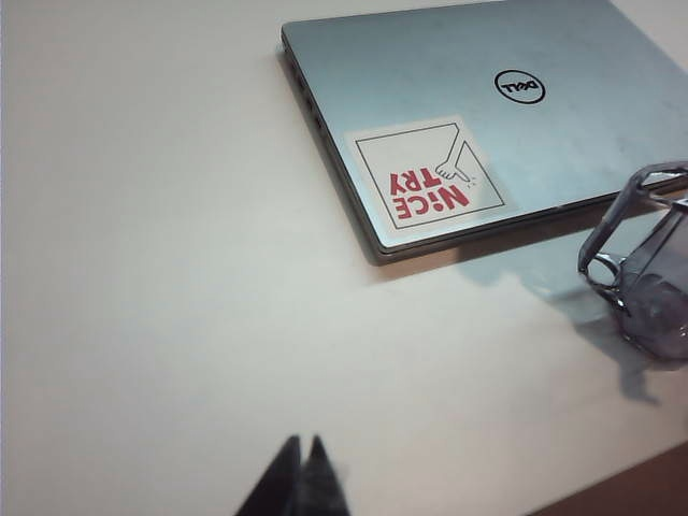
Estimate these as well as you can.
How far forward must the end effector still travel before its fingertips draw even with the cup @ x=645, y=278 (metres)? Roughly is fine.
0.16 m
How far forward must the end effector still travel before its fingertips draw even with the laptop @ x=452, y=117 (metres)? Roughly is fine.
0.30 m
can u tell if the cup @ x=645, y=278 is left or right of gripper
right
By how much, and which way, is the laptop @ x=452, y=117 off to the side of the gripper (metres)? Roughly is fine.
right: 0.08 m
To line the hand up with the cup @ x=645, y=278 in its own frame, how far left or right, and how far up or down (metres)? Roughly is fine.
right: 0.17 m, then down: 0.06 m
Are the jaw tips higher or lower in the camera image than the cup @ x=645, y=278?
lower
